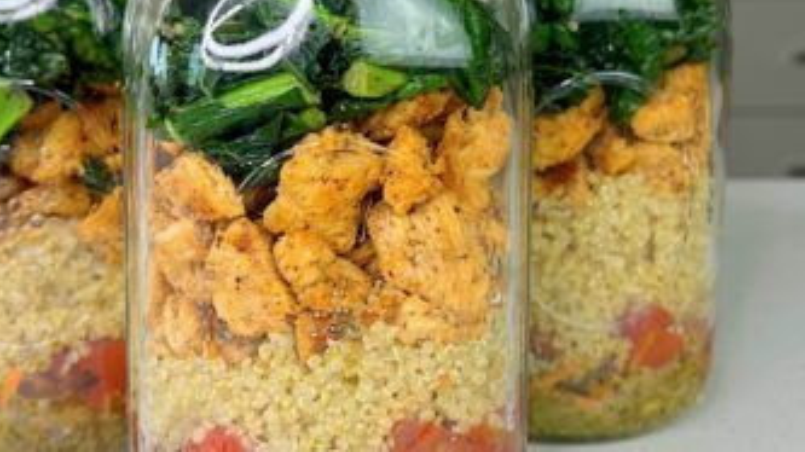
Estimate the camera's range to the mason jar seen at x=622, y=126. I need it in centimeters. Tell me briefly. It's about 64.6 centimeters away.
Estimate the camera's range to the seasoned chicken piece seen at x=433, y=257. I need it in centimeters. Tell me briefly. It's about 56.3 centimeters away.
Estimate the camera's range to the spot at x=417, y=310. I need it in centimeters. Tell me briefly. It's about 56.3 centimeters away.
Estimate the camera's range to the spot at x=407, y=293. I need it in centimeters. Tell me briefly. It's about 56.2 centimeters away.
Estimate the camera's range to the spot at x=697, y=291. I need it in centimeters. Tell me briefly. It's about 67.6 centimeters away.
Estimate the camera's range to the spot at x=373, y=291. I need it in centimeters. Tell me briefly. It's about 55.9 centimeters away.
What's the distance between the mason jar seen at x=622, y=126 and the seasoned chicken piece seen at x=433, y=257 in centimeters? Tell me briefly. Close to 10.5 centimeters.
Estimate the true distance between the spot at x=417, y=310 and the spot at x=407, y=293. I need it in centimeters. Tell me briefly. Estimated: 0.5 centimeters.
